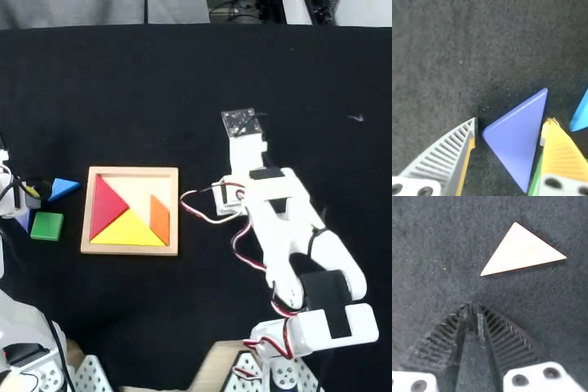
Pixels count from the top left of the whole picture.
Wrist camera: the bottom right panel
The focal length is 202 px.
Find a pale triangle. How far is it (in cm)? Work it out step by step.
Location: (522, 251)
Endpoints: (514, 222), (523, 267)
Apparent size = sqrt((523 - 514)^2 + (267 - 222)^2) = 46 px
Real size: about 2.6 cm
Depth = focal length * real size / apparent size = 202 * 2.6 / 46 = 11.4 cm
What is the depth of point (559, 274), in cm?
12.1
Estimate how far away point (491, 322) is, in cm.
10.6
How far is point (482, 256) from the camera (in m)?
0.120
